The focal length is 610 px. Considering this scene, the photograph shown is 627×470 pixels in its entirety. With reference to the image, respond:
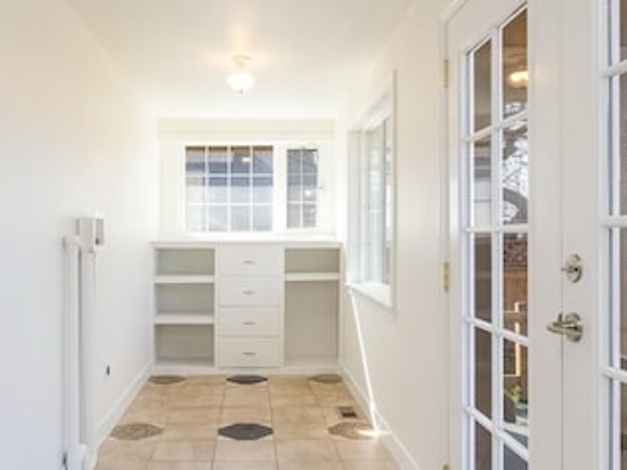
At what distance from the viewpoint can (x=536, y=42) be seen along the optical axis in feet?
5.59

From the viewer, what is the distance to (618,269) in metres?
1.40

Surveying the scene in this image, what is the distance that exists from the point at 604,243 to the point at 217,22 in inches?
91.2

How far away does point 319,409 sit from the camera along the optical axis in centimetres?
419

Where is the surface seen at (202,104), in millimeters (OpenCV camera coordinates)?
(-921, -1058, 4943)

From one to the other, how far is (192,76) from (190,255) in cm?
192

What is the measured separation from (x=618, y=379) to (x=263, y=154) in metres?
4.53

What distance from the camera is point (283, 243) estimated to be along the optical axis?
16.9 ft

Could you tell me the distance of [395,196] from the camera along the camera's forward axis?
3.30 metres

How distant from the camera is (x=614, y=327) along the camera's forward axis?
1.41 metres

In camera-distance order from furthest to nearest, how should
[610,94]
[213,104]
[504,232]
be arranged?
[213,104], [504,232], [610,94]

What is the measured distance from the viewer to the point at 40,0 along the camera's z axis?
2.39 meters

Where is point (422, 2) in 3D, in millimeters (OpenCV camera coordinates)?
(471, -1022, 2782)

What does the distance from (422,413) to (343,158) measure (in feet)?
9.14

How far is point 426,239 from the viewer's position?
2664 millimetres

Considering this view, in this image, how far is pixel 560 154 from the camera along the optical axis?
1.59 metres

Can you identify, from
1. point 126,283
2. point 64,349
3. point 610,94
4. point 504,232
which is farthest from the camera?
point 126,283

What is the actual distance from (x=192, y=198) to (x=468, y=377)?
3.89 meters

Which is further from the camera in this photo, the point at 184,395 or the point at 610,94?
the point at 184,395

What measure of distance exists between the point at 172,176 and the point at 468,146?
12.5 feet

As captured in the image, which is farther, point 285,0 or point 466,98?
point 285,0

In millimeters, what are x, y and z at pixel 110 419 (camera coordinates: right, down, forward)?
(-1235, 1115, 3594)

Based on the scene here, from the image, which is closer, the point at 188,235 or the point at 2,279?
the point at 2,279
